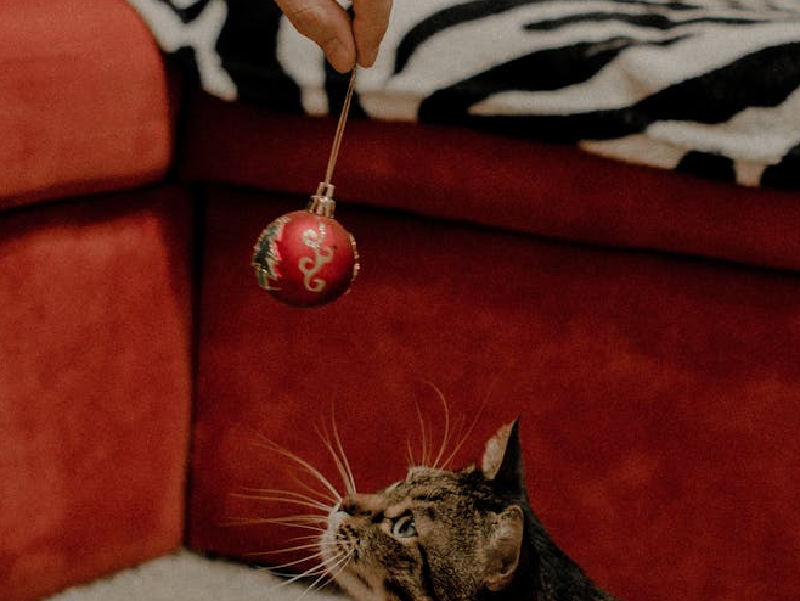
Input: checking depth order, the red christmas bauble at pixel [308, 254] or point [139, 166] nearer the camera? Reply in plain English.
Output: The red christmas bauble at pixel [308, 254] is the nearer one.
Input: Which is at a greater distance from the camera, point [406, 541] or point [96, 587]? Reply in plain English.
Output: Point [96, 587], it's more distant.
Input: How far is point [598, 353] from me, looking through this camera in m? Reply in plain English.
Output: It's 1.39 m away.
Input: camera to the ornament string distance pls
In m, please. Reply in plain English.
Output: Depth: 1.17 m.
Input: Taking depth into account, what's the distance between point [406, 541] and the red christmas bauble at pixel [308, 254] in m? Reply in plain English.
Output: Best guess: 0.17 m.
